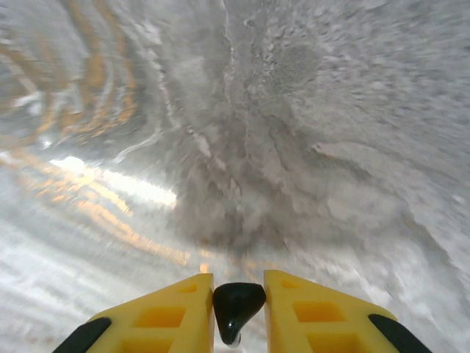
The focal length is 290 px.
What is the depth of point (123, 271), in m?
0.112
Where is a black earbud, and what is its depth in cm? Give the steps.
Location: (236, 301)
Edge pixels: (219, 328), (248, 282)
Apparent span = √((248 − 219)² + (328 − 282)²) = 54 px
Real span ≈ 1.6 cm
Distance = focal length × real span / apparent span = 290 × 1.6 / 54 = 8.6 cm
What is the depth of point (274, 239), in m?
0.103
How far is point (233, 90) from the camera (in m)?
0.082
